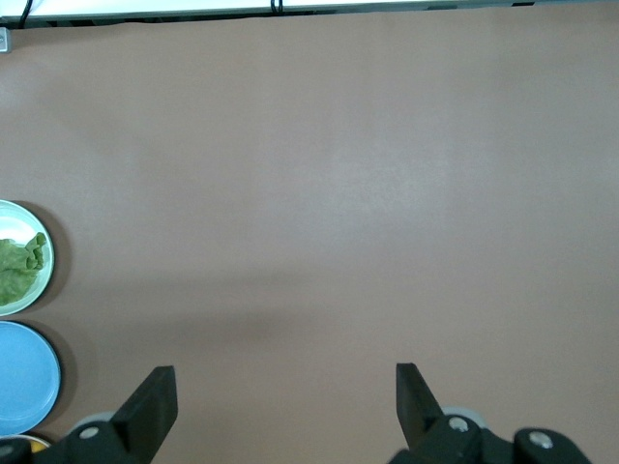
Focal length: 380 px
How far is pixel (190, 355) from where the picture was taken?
Estimated at 63.3cm.

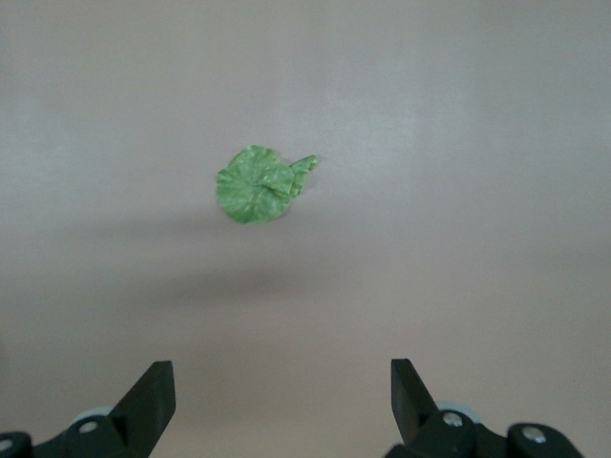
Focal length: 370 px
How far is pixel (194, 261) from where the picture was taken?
Estimated at 54.8cm.

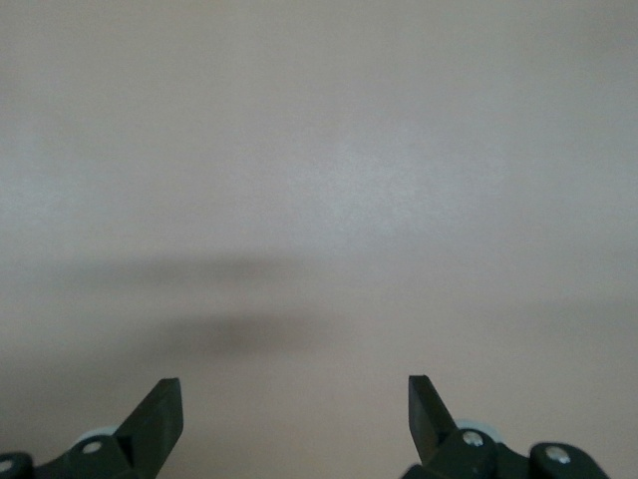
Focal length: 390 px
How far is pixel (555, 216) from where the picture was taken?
Estimated at 42.5cm.

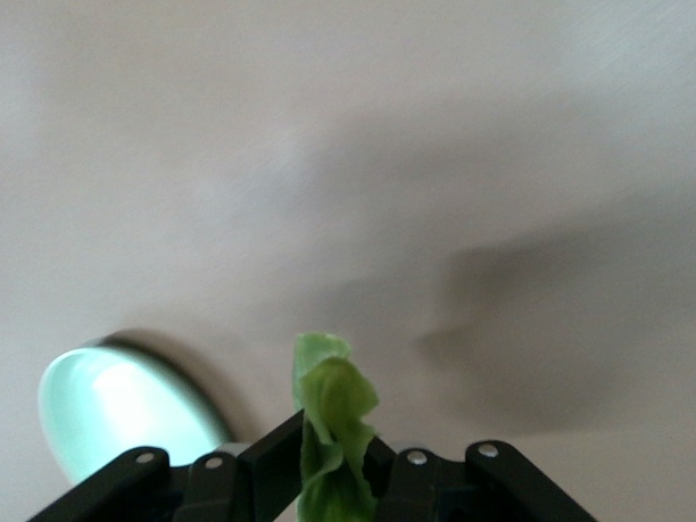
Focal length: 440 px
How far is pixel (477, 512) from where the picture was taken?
Estimated at 9.5cm.

